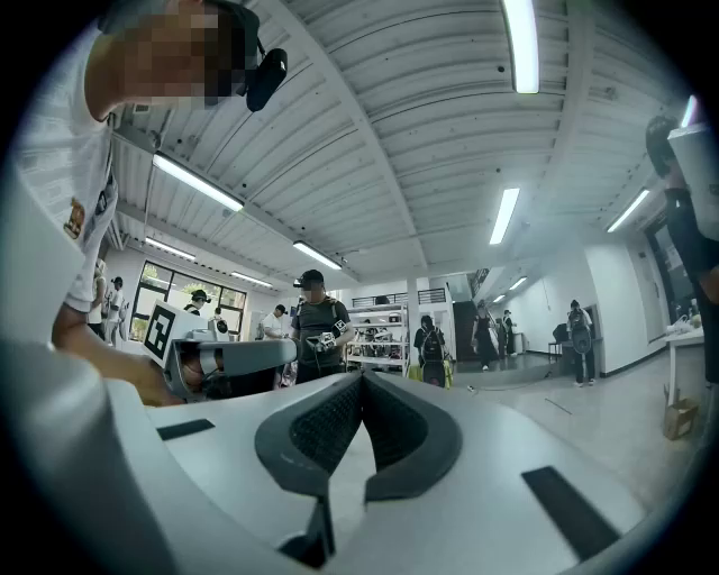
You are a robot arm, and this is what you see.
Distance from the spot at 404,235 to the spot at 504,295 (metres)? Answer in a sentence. A straight line from the spot at 504,295 to the spot at 404,235 would be 4.680 metres long.
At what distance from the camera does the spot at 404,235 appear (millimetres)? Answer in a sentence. The estimated depth of the spot at 404,235 from the camera is 2926 millimetres.
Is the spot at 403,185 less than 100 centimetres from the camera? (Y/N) N.
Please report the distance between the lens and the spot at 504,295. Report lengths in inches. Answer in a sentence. The range from the camera to the spot at 504,295 is 189.2 inches.
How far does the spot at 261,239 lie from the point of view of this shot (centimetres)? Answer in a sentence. From the lens, the spot at 261,239 is about 295.7 centimetres away.
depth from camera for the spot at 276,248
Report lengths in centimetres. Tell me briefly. The spot at 276,248 is at a depth of 329.8 centimetres.
